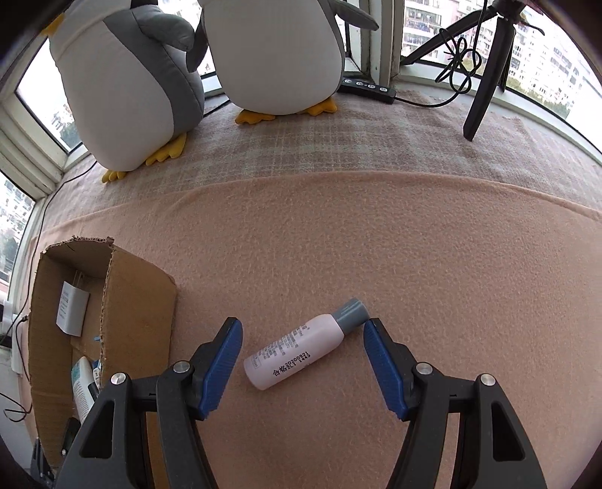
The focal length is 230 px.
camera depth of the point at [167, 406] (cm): 5.2
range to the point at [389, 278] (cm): 13.4
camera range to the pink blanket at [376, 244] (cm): 14.3
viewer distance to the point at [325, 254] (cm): 14.5
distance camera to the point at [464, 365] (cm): 10.8
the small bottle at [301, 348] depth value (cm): 11.0
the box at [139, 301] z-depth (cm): 10.5
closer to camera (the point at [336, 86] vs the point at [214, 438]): point at [214, 438]
